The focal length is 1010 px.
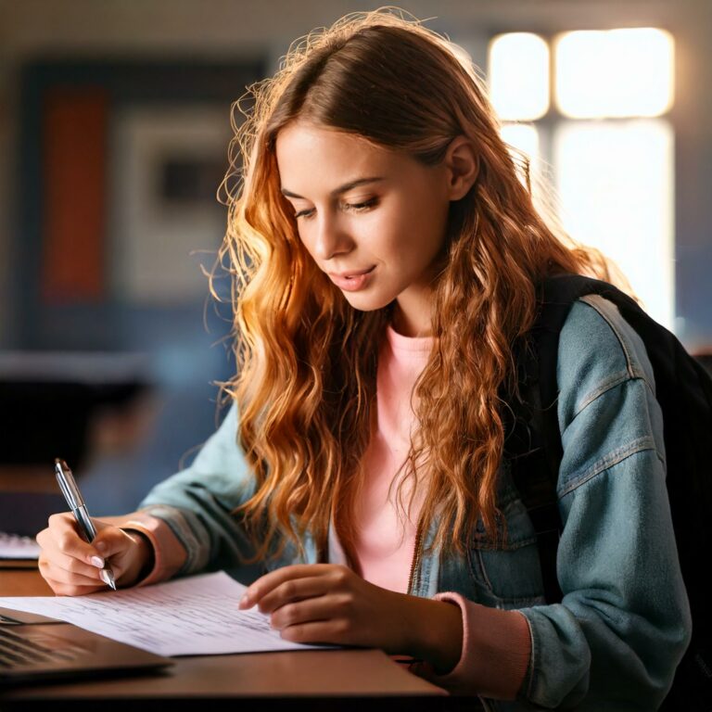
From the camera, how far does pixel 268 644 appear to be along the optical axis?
2.56 feet

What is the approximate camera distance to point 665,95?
5.44m

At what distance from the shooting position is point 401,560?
3.68 feet

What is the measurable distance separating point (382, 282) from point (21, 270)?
517cm

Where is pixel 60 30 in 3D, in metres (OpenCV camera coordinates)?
(-1.69, -1.87, 5.81)

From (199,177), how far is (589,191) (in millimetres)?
2153

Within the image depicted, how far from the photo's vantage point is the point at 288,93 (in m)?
1.15

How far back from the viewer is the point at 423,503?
1094 mm

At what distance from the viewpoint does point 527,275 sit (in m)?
1.13

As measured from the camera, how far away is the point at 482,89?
122cm

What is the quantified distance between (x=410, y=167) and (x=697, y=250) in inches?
178

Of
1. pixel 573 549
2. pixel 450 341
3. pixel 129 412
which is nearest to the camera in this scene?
pixel 573 549

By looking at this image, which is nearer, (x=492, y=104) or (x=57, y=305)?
(x=492, y=104)

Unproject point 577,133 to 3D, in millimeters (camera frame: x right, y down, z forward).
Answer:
(1194, -1204, 5473)

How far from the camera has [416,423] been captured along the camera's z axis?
1179 mm

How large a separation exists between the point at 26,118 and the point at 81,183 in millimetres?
502

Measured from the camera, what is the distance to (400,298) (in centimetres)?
124

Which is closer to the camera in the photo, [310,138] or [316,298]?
[310,138]

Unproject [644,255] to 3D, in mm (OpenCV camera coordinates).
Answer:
(1522, -530, 5340)

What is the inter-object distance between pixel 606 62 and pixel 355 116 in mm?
4783

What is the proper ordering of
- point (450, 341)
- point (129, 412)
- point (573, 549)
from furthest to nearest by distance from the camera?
point (129, 412), point (450, 341), point (573, 549)

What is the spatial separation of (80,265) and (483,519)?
5.15 m

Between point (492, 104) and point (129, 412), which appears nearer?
point (492, 104)
